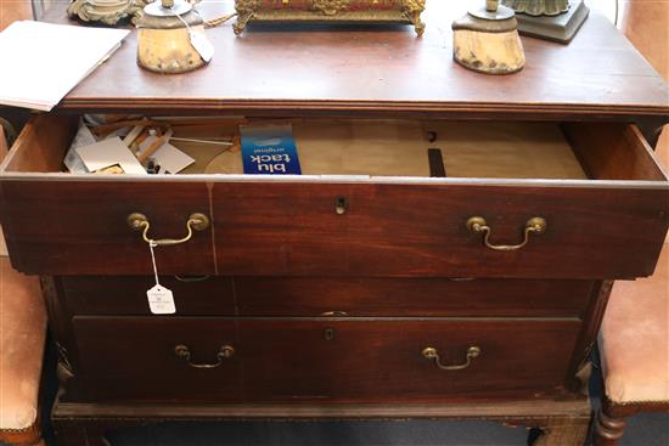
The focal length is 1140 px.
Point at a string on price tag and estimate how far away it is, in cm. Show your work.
Position in the image: (158, 291)
Opposite edges: (150, 241), (163, 314)
Span in pixels = sqrt((163 - 150)^2 + (314 - 241)^2) = 74 px
Real span: about 10.7 cm
Depth = focal length * real span / span in pixels = 1140 * 10.7 / 74 = 164.8 cm
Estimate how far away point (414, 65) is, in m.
1.706
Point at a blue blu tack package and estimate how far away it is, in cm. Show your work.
Position in the image: (269, 151)
Opposite edges: (242, 139), (298, 163)
Span in pixels = sqrt((298 - 242)^2 + (163 - 139)^2) = 61 px
Real span: about 9.5 cm
Depth = focal length * real span / span in pixels = 1140 * 9.5 / 61 = 177.5 cm
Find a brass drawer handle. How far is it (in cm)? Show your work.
Position in the image: (190, 226)
Opposite edges: (130, 227), (208, 226)
Span in pixels = sqrt((208 - 130)^2 + (227 - 226)^2) = 78 px
Real span: about 10.5 cm
Depth = focal length * real span / span in pixels = 1140 * 10.5 / 78 = 153.5 cm
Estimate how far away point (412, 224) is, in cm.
154.7
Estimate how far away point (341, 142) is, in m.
1.852
